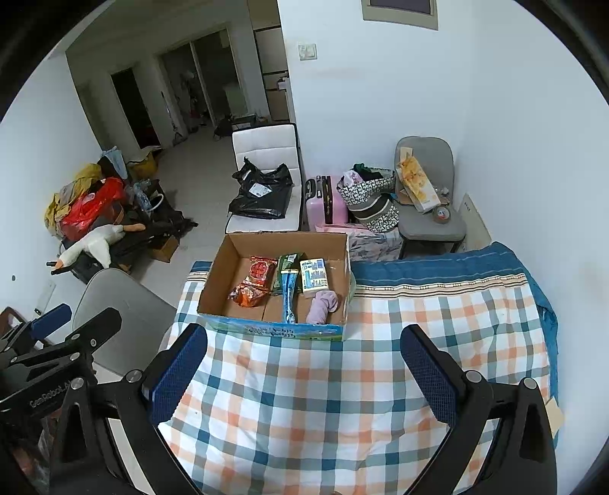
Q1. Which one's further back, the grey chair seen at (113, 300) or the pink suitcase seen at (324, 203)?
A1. the pink suitcase

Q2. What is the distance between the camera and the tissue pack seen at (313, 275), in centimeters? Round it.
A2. 59 centimeters

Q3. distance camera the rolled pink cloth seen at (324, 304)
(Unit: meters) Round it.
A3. 0.54 meters

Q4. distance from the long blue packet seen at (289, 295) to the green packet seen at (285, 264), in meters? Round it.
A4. 0.09 meters

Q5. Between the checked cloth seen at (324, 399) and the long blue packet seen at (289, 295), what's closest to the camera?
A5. the checked cloth

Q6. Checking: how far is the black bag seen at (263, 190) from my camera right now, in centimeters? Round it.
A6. 134 centimeters

